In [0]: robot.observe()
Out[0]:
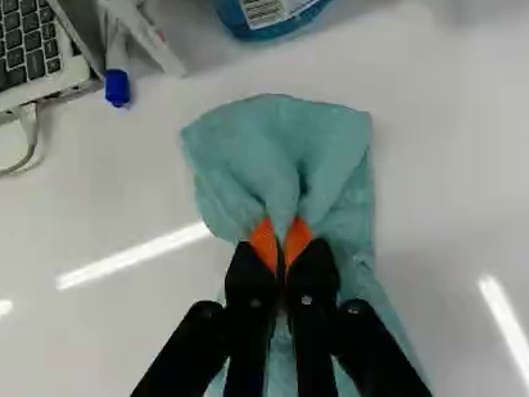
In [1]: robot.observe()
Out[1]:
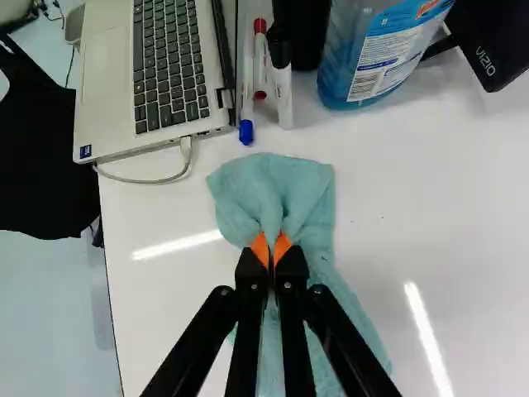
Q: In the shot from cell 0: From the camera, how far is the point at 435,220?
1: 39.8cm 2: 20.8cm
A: 2
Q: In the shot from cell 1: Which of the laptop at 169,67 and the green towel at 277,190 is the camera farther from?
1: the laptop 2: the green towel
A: 1
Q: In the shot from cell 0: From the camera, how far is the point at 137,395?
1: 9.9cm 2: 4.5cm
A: 1
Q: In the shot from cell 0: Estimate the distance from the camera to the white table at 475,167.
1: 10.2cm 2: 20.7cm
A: 2
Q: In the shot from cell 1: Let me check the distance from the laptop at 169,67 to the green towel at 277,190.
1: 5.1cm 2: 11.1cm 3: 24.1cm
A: 3
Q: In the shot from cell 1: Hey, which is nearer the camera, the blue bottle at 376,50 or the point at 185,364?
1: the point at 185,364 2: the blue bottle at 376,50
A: 1
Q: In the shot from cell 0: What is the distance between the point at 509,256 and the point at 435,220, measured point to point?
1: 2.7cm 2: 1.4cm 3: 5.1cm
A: 3
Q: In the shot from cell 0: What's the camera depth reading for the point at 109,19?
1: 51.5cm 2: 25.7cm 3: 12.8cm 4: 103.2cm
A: 2
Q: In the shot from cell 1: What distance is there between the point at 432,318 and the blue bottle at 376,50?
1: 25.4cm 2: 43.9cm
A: 1
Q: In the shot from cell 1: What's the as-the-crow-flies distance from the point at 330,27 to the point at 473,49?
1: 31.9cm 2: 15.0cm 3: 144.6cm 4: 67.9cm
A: 2
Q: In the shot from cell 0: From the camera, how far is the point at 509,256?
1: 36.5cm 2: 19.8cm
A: 2
